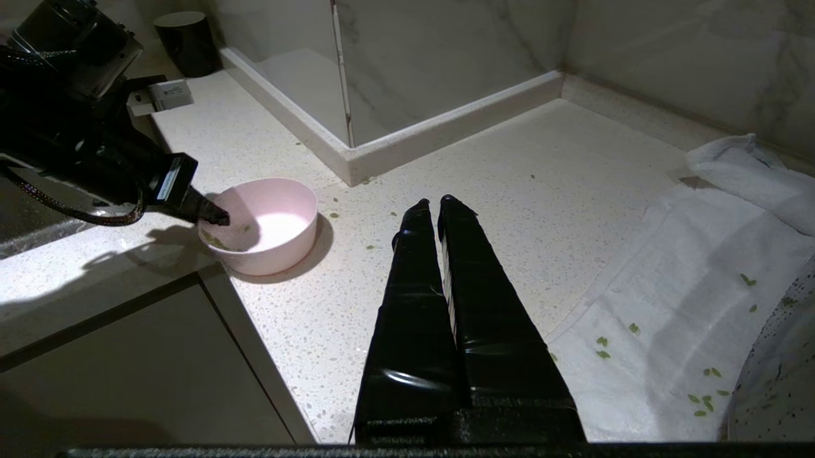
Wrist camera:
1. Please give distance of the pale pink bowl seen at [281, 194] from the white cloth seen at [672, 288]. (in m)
0.418 metres.
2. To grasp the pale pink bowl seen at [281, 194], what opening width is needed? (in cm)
11.7 centimetres.
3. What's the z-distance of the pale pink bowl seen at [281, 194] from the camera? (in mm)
473 millimetres.
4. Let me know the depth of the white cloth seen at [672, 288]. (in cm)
38.9 centimetres.
